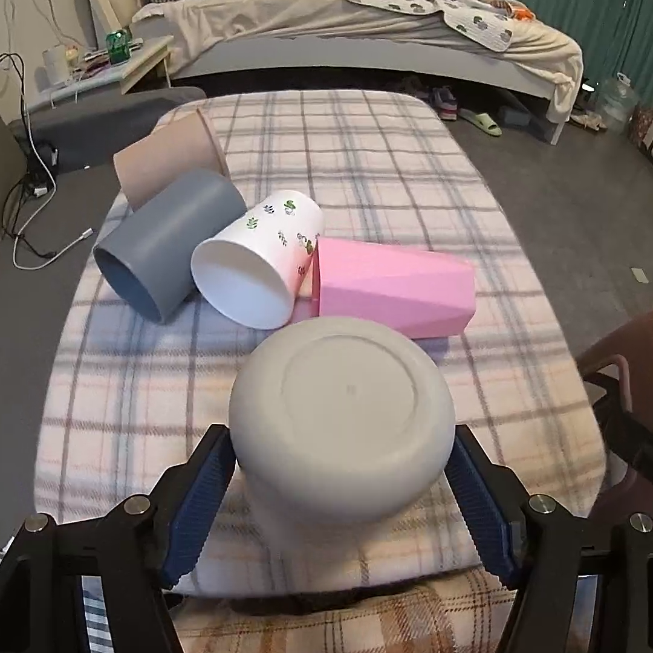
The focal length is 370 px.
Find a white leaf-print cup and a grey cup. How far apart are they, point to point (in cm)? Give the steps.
White leaf-print cup: at (256, 272), depth ≈ 21.1 cm
Grey cup: at (165, 248), depth ≈ 21.0 cm
Offset in the image plane ≈ 6.2 cm
Depth offset = 21.1 − 21.0 = 0.1 cm
Total distance = √(offset in the image plane² + depth offset²) = √(6.2² + 0.1²) = 6.2 cm
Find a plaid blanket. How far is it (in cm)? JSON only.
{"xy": [352, 163], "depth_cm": 36.2}
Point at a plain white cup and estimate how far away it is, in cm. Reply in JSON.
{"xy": [343, 417], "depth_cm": 9.9}
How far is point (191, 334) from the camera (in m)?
0.243
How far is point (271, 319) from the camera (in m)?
0.238
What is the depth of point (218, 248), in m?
0.204
